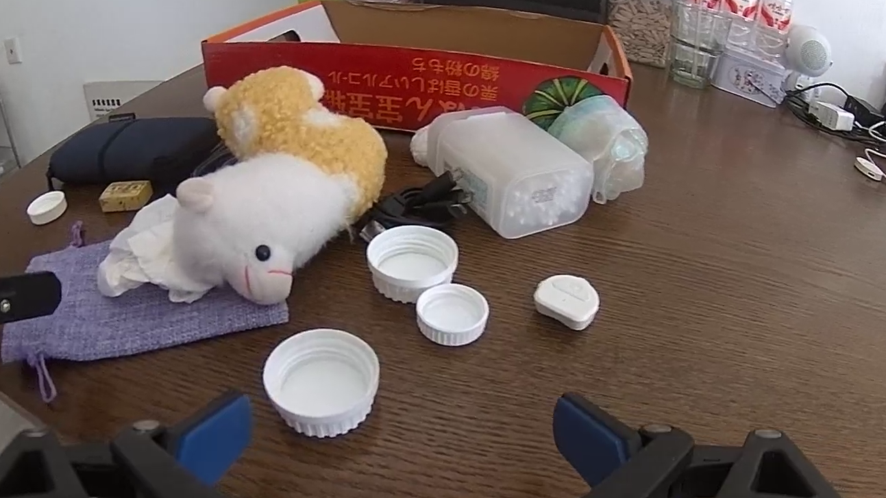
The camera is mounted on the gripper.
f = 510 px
1. Poking the dark pouch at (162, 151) so it drifts toward the wide white plastic cap at (321, 377): left or right side, as the camera sees it?
Left
2. If the only one of the wide white plastic cap at (321, 377) and the dark pouch left unmoved is the one nearest the lens, is the wide white plastic cap at (321, 377) left unmoved?
Yes
3. Suppose the picture is drawn on a screen starting at its top row. Which shows up first, the wide white plastic cap at (321, 377) or the yellow-and-white plush toy?
The yellow-and-white plush toy
4. If a divider were set up midway between the yellow-and-white plush toy and the dark pouch, which compartment would the yellow-and-white plush toy end up in, from the camera's view: left or right?
Right
5. Suppose we store range-from-camera for the dark pouch and the wide white plastic cap at (321, 377). Which gets the minimum of the two ranges, the wide white plastic cap at (321, 377) or the dark pouch?
The wide white plastic cap
6. If this photo were flipped horizontally, which side would the yellow-and-white plush toy be on, left or right?
Right
